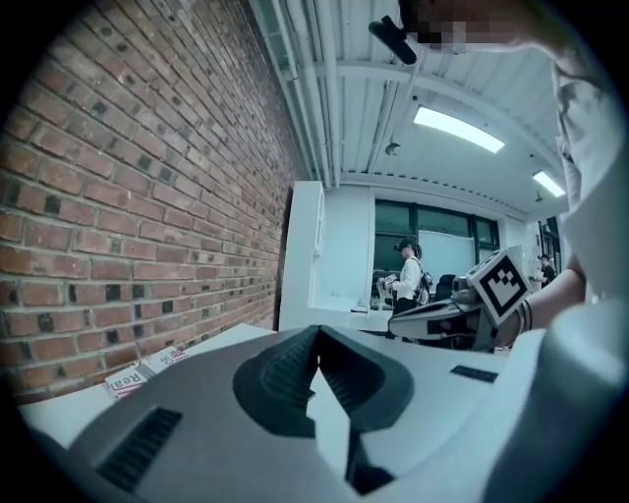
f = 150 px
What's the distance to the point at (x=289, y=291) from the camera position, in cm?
125.3
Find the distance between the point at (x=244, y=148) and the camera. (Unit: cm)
66.3
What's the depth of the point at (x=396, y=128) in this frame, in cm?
144.1
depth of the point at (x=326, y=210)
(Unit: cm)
255.7
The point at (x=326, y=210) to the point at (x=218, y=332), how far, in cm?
236.2
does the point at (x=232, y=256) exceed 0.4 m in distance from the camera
Yes
